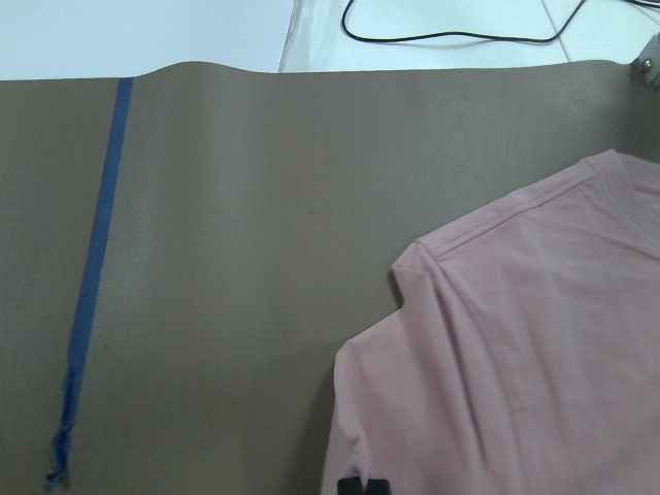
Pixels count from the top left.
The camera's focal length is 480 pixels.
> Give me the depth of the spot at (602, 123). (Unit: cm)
It's roughly 33 centimeters from the lens.
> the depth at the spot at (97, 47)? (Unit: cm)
The spot at (97, 47) sits about 48 centimeters away.
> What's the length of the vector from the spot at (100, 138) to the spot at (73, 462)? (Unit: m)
~0.19 meters
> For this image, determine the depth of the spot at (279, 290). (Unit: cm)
Depth: 26 centimeters.
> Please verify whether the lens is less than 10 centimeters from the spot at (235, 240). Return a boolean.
False
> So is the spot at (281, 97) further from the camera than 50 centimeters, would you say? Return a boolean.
False
